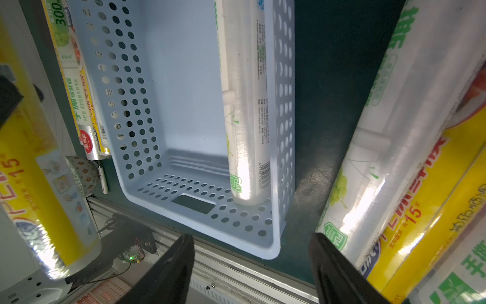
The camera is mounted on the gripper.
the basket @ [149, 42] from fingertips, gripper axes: left 154 mm, up 108 mm and forward 238 mm
